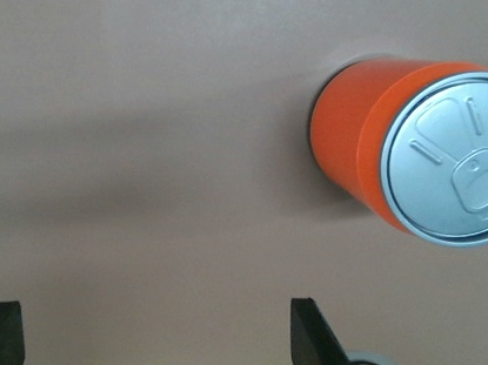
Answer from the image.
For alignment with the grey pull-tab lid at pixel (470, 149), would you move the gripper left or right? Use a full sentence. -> Relative to the gripper, the grey pull-tab lid at pixel (470, 149) is on the right.
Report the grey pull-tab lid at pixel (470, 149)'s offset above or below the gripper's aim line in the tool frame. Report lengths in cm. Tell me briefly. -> It's 2.3 cm up in the gripper's frame.
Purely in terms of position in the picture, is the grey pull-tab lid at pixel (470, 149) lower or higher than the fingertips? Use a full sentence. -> In the picture, the grey pull-tab lid at pixel (470, 149) appears higher than the fingertips.
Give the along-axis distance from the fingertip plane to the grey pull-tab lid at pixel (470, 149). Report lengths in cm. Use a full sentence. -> Ignoring sideways offset, the grey pull-tab lid at pixel (470, 149) is ahead of the fingertips along the gripper's axis by 24.7 cm.
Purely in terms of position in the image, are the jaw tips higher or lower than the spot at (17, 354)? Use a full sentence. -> In the image, the jaw tips appear higher than the spot at (17, 354).
